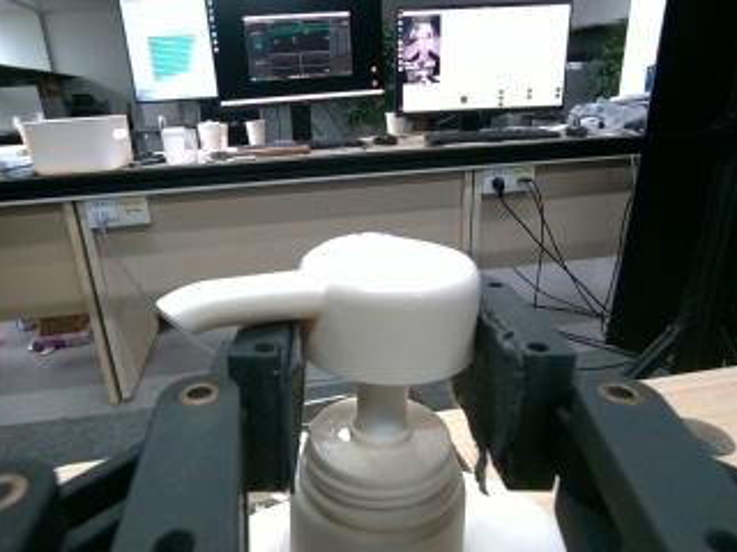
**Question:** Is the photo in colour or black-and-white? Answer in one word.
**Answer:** Colour

**Question:** I need the actual distance from the long desk at pixel <242, 169> to pixel <302, 240>, not the on-screen one.
**Answer:** I'd say 0.55 m.

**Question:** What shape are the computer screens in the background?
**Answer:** The computer screens are rectangular.

**Question:** Quick one: pixel <381, 58> or the long desk at pixel <242, 169>, which is farther out from the camera?
**Answer:** The farther one is pixel <381, 58>.

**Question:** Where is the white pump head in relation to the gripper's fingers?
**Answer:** The white pump head is between the gripper's two fingers.

**Question:** Which has more distance from the camera: pixel <38, 33> or pixel <302, 240>?
**Answer:** I think pixel <38, 33>.

